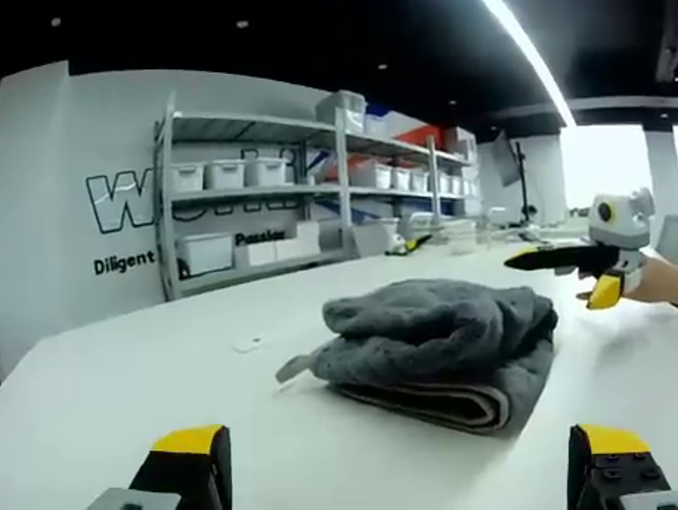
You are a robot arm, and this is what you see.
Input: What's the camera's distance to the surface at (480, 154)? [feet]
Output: The surface at (480, 154) sits about 18.6 ft away.
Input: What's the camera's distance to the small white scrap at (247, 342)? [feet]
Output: The small white scrap at (247, 342) sits about 1.3 ft away.
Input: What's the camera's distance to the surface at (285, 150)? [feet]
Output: The surface at (285, 150) sits about 10.1 ft away.
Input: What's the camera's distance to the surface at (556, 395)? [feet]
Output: The surface at (556, 395) sits about 0.6 ft away.
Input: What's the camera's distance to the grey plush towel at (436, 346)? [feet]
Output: The grey plush towel at (436, 346) sits about 0.5 ft away.
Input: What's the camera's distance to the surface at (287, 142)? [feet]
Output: The surface at (287, 142) sits about 10.0 ft away.
